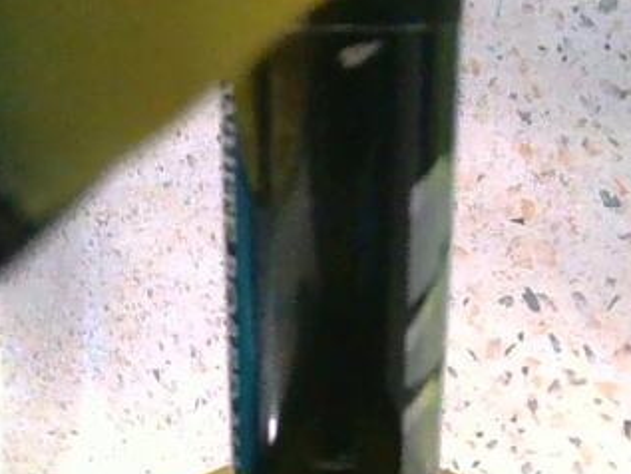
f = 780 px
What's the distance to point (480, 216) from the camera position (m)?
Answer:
0.16 meters
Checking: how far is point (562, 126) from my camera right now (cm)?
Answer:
15 centimeters
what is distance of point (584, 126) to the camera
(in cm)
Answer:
14 centimeters
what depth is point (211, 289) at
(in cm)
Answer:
24 centimeters
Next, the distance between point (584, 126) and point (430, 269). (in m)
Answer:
0.10 meters
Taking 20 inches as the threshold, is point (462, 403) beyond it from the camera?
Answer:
no
